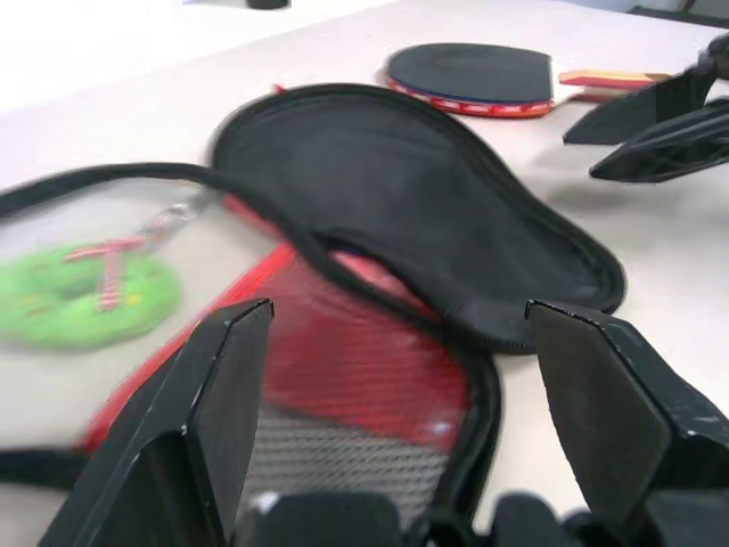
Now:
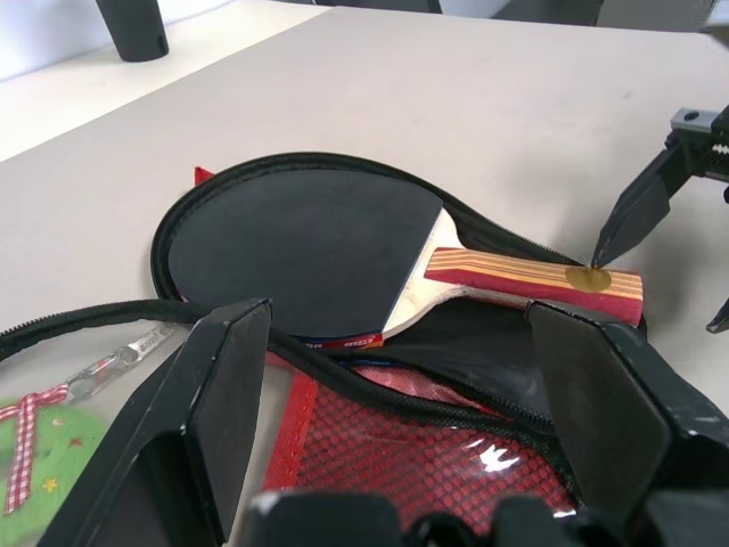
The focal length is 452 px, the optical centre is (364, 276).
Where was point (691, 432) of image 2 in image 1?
on the gripper
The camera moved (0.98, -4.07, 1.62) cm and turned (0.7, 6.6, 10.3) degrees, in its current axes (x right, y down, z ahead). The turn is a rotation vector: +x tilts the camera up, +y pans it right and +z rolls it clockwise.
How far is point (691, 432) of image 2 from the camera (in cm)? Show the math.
Match in image 1: it moves with the camera, so can't triangulate
Depth ≈ 5.8 cm
